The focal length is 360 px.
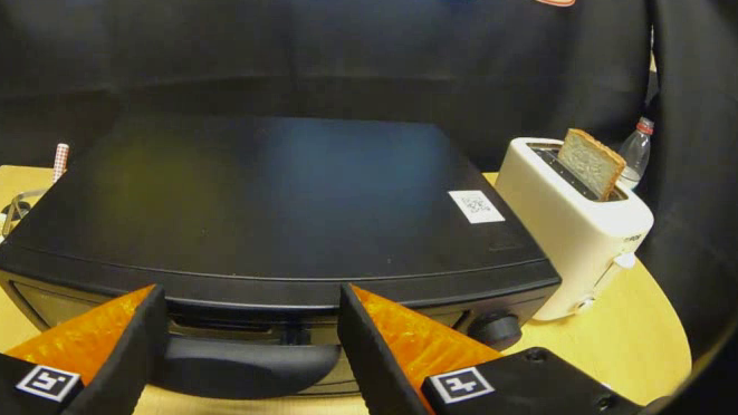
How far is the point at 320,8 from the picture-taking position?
46.8cm

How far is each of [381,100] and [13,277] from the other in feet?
1.908

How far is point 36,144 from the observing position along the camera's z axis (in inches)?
17.04

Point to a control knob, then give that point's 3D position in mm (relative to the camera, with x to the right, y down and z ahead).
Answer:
[496, 328], at (78, 82, 188)

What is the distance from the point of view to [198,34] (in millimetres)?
434

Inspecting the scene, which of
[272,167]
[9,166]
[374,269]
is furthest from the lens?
[9,166]

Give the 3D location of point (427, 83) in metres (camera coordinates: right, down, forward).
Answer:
(0.113, -0.243, 0.599)

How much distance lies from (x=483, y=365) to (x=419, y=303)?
7.7cm

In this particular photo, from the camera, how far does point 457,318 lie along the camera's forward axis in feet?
0.593

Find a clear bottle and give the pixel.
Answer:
[636,151]

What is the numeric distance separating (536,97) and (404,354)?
0.759m

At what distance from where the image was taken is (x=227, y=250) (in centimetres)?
16.9

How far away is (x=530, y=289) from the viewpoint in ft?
0.595

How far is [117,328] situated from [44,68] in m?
0.599

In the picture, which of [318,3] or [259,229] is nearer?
[259,229]

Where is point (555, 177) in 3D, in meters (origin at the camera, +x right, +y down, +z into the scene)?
(0.208, -0.024, 0.353)

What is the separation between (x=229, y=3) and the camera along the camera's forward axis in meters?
0.421

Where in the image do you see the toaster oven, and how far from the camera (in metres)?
[276, 211], 0.202 metres

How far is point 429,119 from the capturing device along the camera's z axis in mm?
646

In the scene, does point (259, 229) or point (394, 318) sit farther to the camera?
point (259, 229)

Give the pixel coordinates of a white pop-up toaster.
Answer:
(572, 222)
